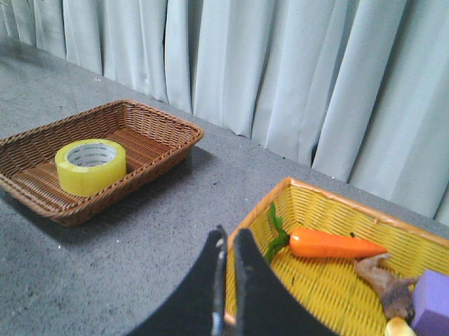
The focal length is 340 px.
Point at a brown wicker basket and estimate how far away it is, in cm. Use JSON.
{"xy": [156, 139], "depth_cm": 74.0}
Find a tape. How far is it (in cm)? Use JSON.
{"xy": [80, 175], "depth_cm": 53.6}
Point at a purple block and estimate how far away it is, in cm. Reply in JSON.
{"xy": [431, 293], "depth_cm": 40.2}
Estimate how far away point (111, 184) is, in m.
0.51
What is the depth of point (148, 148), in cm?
71.1
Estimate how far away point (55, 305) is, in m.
0.41
